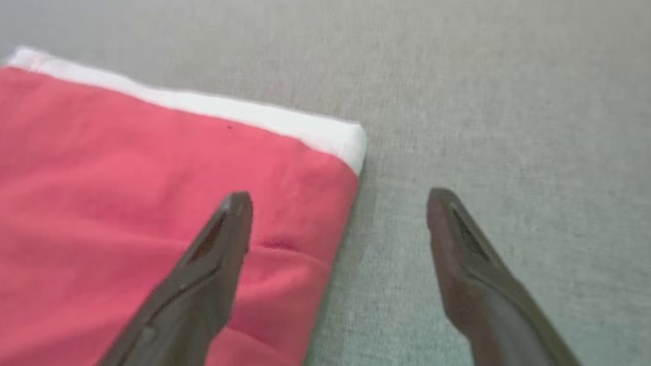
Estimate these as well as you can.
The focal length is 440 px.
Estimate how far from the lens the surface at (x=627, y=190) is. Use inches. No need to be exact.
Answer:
7 in
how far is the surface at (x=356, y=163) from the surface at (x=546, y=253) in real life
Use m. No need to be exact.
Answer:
0.08 m
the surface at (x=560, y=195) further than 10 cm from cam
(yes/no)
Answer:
yes
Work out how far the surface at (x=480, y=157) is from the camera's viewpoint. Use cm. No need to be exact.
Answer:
20 cm
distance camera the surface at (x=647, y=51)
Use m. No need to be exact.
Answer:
0.23 m
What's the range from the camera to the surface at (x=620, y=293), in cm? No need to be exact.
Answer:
16 cm
